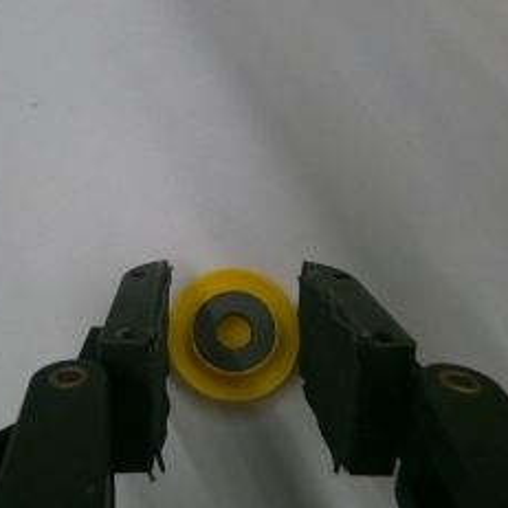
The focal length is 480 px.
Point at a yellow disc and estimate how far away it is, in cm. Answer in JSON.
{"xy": [247, 385], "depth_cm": 10.6}
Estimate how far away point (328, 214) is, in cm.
12.2
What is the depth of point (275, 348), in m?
0.108
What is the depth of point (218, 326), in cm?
11.1
